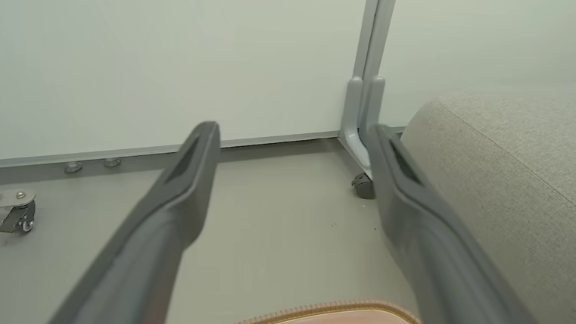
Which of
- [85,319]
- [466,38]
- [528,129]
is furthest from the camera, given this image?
[466,38]

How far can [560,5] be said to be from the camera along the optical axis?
0.99m

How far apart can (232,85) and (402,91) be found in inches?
18.29

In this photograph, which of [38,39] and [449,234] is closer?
[449,234]

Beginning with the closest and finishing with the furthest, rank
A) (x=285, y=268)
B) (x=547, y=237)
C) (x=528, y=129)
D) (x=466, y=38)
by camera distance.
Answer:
1. (x=547, y=237)
2. (x=528, y=129)
3. (x=285, y=268)
4. (x=466, y=38)

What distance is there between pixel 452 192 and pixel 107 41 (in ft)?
2.20

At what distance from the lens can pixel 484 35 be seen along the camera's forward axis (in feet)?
3.16

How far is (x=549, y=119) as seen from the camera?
1.757ft

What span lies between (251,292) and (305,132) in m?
0.44

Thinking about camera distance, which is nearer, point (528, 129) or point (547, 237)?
point (547, 237)

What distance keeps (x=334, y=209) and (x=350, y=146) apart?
0.18 meters

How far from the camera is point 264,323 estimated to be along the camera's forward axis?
0.47 meters

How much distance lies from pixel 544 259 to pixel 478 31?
28.60 inches

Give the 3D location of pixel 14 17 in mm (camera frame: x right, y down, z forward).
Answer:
(-492, -258, 618)

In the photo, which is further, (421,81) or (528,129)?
(421,81)

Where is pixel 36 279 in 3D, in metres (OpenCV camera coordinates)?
(-0.430, 0.202, 0.644)

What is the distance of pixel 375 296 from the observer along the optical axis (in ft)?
2.28

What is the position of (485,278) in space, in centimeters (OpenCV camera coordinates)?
(3.3, 1.9, 6.4)

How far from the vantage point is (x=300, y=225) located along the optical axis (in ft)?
2.67

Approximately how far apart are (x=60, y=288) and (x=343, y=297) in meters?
0.48

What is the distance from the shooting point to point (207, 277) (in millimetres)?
691

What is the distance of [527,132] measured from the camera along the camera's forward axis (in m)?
0.52

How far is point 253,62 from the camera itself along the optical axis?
816 mm
